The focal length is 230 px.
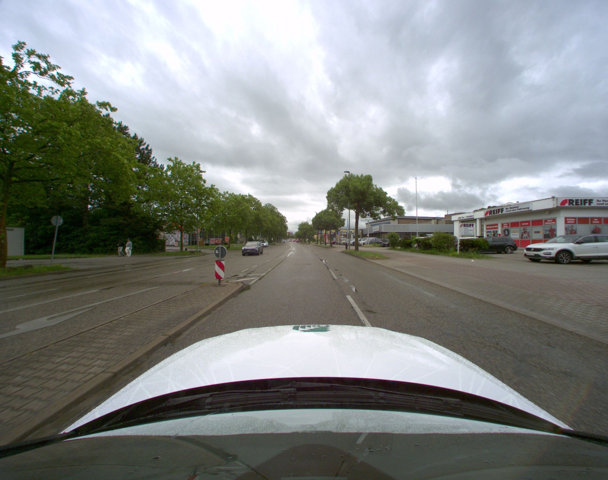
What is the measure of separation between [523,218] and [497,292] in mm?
25319

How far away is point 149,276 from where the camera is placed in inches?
423

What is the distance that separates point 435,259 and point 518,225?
1720 centimetres

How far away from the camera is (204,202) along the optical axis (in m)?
28.6

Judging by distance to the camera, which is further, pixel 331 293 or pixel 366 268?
pixel 366 268

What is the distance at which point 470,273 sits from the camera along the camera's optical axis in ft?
30.6

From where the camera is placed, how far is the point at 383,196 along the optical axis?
21591 millimetres

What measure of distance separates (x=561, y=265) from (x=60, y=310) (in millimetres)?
18419

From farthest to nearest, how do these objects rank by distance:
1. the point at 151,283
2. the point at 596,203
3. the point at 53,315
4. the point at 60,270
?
the point at 596,203
the point at 60,270
the point at 151,283
the point at 53,315

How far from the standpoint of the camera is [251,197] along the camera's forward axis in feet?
183

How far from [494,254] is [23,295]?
26.2 meters

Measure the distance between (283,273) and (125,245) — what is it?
2060 centimetres

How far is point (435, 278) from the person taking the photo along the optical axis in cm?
883

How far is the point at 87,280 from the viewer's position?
32.5 feet

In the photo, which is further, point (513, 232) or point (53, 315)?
point (513, 232)

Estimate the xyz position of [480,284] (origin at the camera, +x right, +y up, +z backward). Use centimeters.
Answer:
(558, -145, -735)

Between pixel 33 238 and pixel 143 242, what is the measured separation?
417 inches

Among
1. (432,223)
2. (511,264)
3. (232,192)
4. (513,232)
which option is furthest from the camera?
(432,223)

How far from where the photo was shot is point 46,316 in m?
5.02

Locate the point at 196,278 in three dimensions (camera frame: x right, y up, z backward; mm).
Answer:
(-4931, -1733, -10004)

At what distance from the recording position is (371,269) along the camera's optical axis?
11.8 metres

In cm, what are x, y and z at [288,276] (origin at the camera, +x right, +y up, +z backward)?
(-87, -167, -1004)

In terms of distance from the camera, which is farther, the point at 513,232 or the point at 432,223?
the point at 432,223
